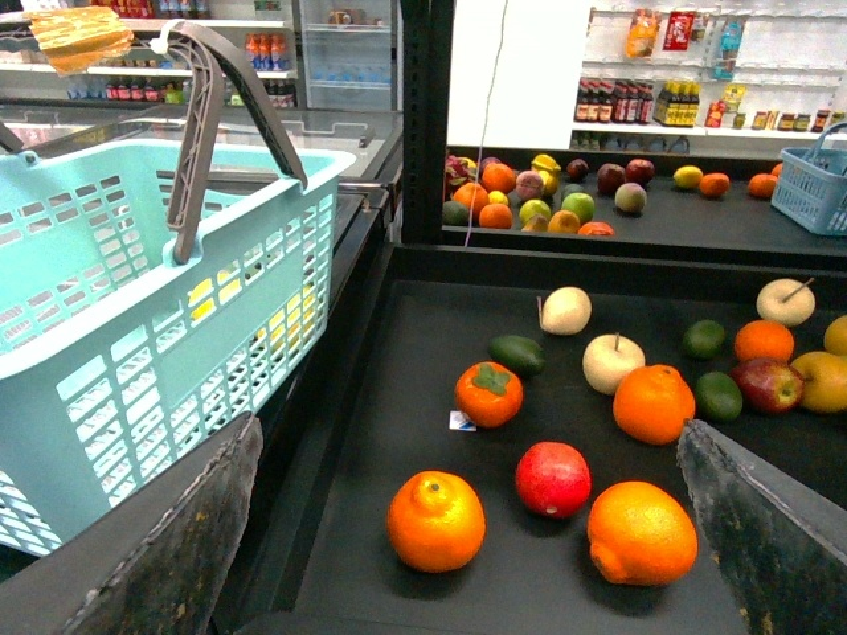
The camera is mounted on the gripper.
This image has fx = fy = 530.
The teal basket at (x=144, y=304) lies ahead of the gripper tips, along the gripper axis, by 16 centimetres.
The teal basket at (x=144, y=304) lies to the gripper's left.
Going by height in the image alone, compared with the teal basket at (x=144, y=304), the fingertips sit lower.
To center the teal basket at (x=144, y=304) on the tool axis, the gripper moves 15 centimetres to the left and 6 centimetres down.
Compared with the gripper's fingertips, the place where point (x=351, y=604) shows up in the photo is lower.
